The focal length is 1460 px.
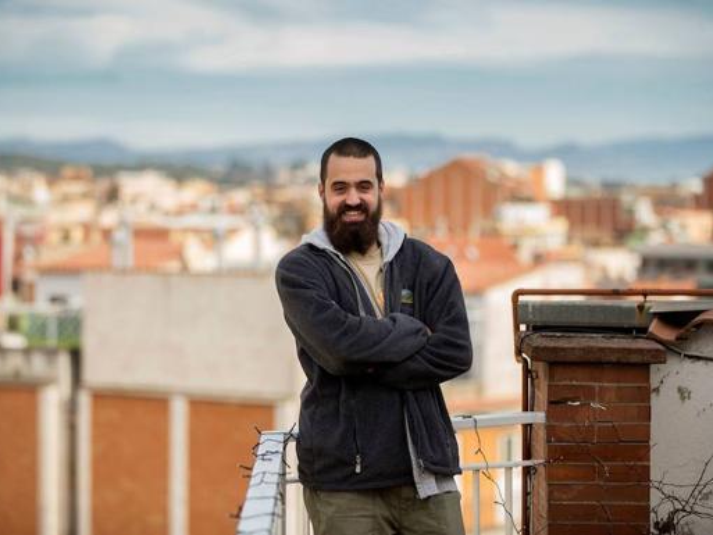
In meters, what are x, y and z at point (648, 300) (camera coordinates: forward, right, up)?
(4.72, 0.94, -0.11)

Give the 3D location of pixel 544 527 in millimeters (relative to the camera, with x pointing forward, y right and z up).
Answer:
(4474, 573, -794)

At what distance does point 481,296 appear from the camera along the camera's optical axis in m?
38.6

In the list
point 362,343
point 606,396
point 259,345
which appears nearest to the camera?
point 362,343

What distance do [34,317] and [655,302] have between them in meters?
30.7

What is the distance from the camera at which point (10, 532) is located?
96.6 feet

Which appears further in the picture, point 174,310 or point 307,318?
point 174,310

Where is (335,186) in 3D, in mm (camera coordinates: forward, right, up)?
(3732, -53, 206)

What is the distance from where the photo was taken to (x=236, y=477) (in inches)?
1033

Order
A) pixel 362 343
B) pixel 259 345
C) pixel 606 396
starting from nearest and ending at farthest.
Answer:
1. pixel 362 343
2. pixel 606 396
3. pixel 259 345

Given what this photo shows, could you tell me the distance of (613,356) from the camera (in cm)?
438

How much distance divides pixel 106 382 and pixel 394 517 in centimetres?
2527

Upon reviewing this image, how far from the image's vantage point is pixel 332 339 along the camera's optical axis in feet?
11.8

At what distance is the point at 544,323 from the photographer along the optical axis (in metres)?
4.67

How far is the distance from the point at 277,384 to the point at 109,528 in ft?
15.6

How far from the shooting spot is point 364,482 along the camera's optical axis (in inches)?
143

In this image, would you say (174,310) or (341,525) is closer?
(341,525)

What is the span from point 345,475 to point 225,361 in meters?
23.9

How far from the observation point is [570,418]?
14.5ft

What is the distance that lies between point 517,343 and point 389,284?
41.2 inches

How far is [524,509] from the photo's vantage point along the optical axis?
4724mm

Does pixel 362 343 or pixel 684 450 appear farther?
pixel 684 450

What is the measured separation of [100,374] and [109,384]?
1.05 feet
